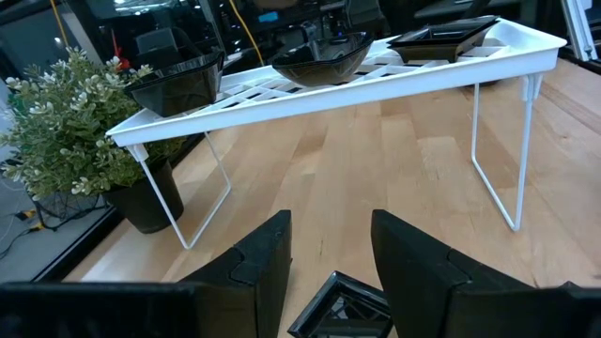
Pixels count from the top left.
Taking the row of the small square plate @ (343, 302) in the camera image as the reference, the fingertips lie above it.
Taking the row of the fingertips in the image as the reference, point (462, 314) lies below it.
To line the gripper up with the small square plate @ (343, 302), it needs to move 2.1 cm to the right.
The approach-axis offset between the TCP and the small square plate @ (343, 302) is 9.2 cm.
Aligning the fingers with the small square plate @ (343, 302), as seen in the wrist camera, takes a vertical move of 12.2 cm down.
